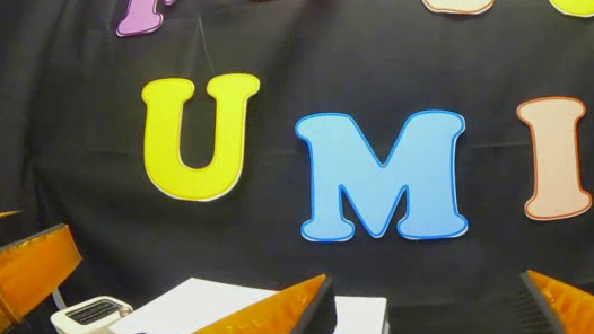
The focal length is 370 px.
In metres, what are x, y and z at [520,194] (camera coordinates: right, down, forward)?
(0.458, 0.078, 0.652)

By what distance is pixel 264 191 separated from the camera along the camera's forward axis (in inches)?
30.87

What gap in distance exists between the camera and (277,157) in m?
0.776

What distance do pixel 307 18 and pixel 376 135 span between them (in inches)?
13.36

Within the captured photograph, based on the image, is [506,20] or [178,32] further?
[178,32]

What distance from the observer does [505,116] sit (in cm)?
65.8

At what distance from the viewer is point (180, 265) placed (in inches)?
32.69

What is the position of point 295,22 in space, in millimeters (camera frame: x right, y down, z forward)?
(-21, -359, 752)

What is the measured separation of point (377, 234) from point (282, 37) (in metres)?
0.520

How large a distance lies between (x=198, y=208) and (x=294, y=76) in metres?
0.399

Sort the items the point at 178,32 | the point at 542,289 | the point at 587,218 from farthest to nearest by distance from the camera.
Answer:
1. the point at 178,32
2. the point at 587,218
3. the point at 542,289

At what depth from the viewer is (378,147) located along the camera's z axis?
73.1cm

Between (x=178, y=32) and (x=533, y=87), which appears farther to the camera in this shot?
(x=178, y=32)

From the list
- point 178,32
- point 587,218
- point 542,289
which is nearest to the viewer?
point 542,289

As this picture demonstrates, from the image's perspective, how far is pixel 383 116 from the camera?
72.7 centimetres

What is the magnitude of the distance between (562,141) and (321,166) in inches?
20.98

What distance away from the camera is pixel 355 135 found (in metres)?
0.742

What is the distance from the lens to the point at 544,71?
2.060 ft

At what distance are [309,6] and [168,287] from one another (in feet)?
2.724

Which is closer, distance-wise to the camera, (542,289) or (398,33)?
(542,289)

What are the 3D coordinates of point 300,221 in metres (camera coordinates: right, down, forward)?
(0.004, 0.132, 0.770)

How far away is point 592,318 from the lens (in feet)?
0.264

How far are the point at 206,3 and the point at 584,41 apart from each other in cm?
93.9
